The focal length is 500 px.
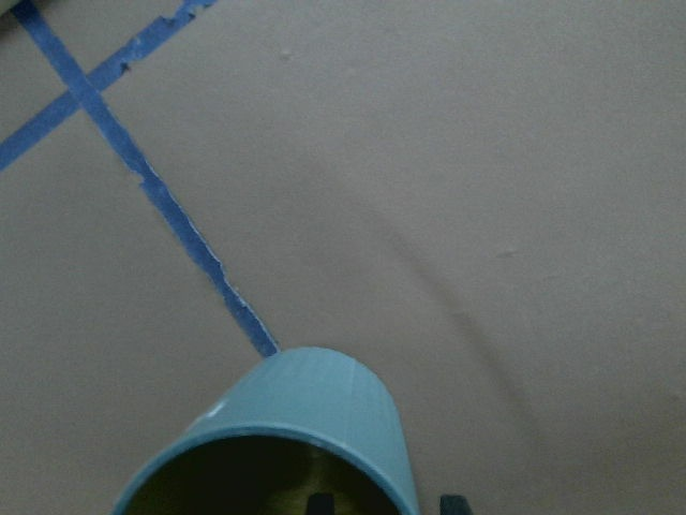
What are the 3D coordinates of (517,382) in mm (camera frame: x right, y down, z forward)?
(73, 54, 210)

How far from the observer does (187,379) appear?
21.7 centimetres

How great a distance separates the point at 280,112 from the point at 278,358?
4.11 inches

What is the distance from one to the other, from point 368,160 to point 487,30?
0.073 metres

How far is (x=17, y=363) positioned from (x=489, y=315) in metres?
0.209

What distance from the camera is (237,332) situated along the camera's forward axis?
0.706 feet

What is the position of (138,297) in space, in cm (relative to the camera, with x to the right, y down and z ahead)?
(-9.0, 1.8, 21.7)

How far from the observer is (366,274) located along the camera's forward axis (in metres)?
0.212

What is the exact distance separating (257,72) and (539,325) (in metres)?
0.161

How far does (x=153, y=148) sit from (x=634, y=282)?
211 mm

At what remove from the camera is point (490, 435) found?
0.692 feet

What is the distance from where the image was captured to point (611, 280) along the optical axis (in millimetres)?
207

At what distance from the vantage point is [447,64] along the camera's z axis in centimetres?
20.8

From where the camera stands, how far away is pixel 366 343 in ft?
0.698

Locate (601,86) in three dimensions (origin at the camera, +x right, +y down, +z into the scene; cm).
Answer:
(10.7, -7.0, 20.5)

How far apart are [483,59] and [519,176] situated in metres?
0.051

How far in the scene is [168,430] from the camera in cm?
21.8

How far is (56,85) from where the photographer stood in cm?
21.6
